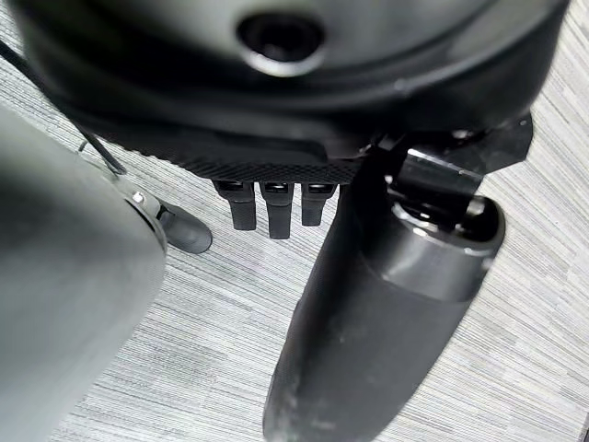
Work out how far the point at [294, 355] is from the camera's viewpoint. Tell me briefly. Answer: Estimated at 7.2 centimetres.
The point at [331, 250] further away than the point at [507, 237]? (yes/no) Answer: no
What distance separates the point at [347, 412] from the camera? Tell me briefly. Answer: Somewhere near 6.8 centimetres.
